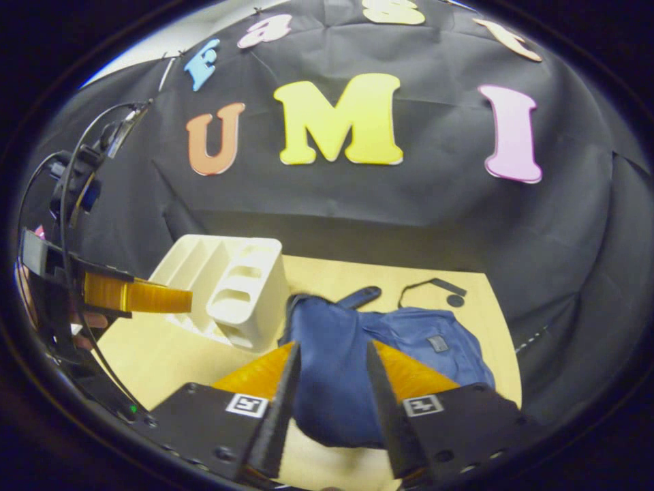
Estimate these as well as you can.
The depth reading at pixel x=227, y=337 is 43.8 centimetres.
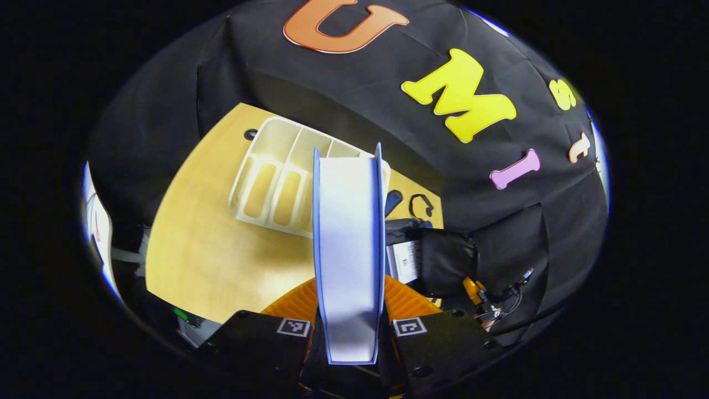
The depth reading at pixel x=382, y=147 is 62.6 centimetres.
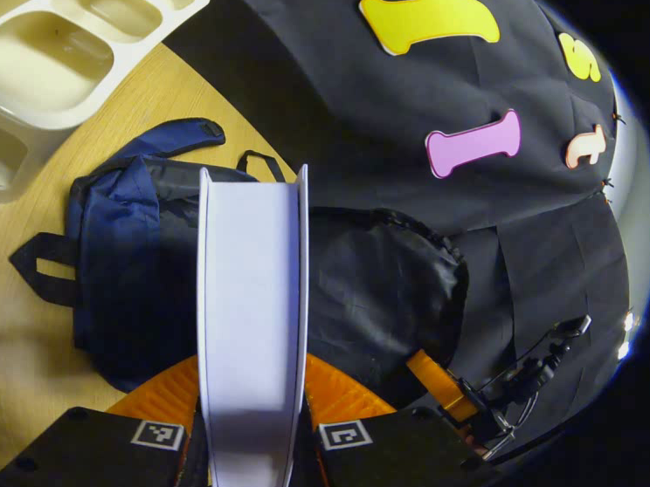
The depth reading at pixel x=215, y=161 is 39.4 centimetres.
